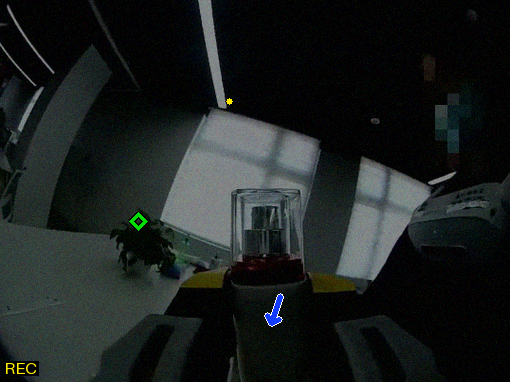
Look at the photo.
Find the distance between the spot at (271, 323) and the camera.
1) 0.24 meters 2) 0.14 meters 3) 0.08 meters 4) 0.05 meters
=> 3) 0.08 meters
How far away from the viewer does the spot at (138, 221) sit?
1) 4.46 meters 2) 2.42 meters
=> 2) 2.42 meters
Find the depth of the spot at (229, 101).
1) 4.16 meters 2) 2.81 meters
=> 2) 2.81 meters
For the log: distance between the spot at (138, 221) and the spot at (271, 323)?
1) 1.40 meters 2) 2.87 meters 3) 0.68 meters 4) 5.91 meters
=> 2) 2.87 meters
